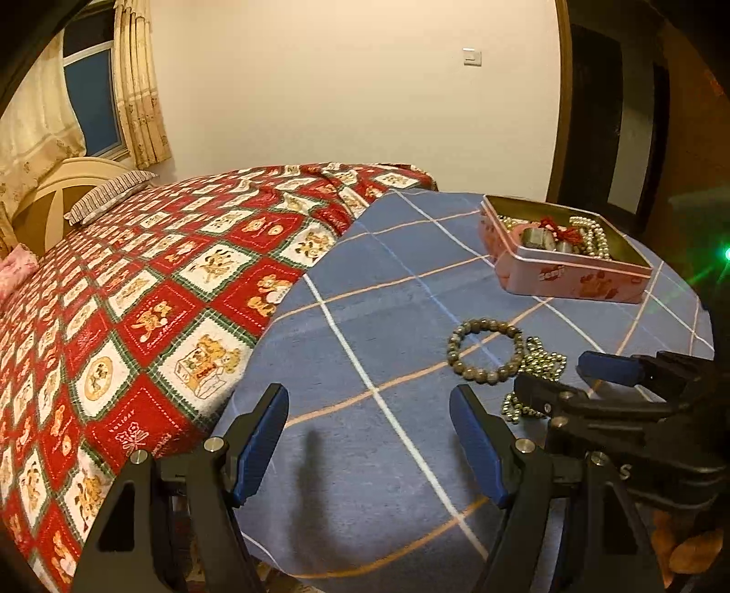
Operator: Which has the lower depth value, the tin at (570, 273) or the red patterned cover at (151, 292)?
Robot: the tin
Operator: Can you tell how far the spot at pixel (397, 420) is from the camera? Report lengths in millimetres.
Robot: 149 mm or so.
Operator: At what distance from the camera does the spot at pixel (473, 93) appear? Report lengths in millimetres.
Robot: The spot at pixel (473, 93) sits about 964 mm away.
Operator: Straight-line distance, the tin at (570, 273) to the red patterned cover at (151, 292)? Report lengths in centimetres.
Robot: I get 44.4 cm.
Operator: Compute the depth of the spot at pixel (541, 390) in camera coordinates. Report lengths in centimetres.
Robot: 12.2 cm from the camera.
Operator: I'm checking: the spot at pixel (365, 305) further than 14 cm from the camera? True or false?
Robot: True
